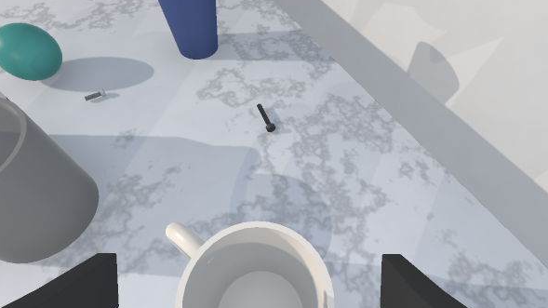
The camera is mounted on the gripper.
The ball sits on which side of the fingers, left or right? Left!
Up-down offset from the TCP line to the cup near (191, 21), per the wrist camera? Roughly is fine. Offset is 17cm up.
How far do I need to slide sideways to line up with the cup near (191, 21)? Roughly is fine. Around 8cm to the left.
gripper pushed 13cm where it points... still short of the ball? Yes
How far off is the cup near (191, 21) from whoever took this picture? Roughly is fine. The camera is 31cm from the cup near (191, 21).
